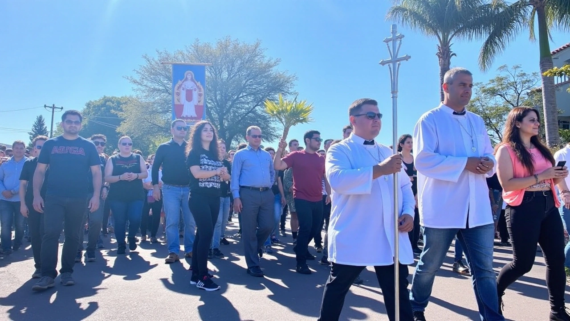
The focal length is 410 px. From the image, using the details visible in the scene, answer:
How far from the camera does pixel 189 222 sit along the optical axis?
6.65 metres

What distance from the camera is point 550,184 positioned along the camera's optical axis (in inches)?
152

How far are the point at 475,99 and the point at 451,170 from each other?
1016 inches

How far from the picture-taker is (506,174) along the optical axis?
3920 millimetres

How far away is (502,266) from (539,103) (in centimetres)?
2073

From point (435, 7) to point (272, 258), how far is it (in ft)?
45.8

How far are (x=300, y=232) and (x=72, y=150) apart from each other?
336 centimetres

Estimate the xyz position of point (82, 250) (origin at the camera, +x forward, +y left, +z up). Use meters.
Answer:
(7.26, 3.58, -1.59)

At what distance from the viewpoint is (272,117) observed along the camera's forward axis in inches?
214

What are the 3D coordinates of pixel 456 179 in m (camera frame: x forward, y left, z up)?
(3.21, -1.35, -0.14)

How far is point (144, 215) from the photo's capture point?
32.7ft

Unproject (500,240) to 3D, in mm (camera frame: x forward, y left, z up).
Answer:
(9805, -5147, -1911)

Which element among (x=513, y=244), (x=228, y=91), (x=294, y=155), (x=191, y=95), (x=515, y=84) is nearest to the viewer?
(x=513, y=244)

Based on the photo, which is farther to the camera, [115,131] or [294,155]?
[115,131]

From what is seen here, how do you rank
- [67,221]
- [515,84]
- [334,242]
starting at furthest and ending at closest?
[515,84] → [67,221] → [334,242]

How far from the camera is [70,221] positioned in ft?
17.5

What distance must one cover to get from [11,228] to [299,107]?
638 centimetres

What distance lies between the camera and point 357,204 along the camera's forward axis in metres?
2.94

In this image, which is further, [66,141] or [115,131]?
[115,131]

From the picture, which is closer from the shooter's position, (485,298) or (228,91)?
(485,298)

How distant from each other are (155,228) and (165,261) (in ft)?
9.76

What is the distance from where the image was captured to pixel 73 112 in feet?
18.2

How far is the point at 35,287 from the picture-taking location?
4.90 m
